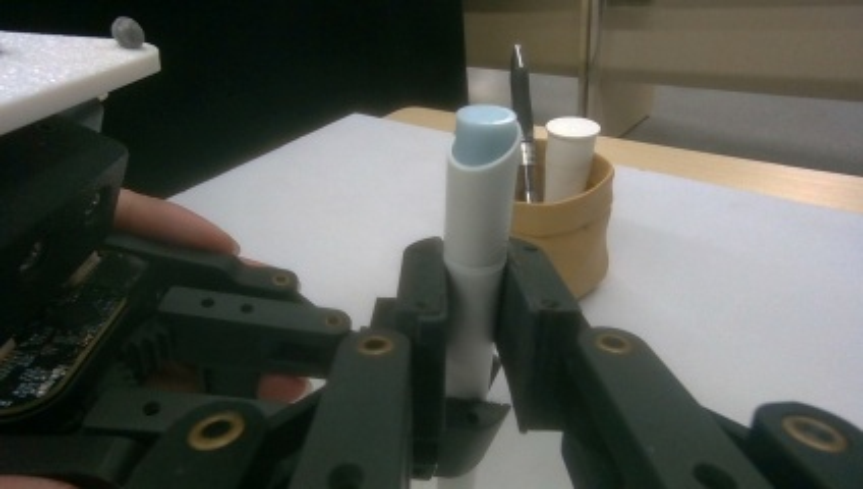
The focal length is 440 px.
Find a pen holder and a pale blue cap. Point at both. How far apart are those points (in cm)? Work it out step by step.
Pen holder: at (564, 227), depth ≈ 21.8 cm
Pale blue cap: at (487, 123), depth ≈ 7.2 cm
Difference in the image plane ≈ 5.8 cm
Depth difference = 21.8 − 7.2 = 14.6 cm
Total distance = √(difference in the image plane² + depth difference²) = √(5.8² + 14.6²) = 15.7 cm
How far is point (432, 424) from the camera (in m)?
0.078
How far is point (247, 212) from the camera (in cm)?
41.9
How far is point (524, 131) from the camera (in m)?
0.258
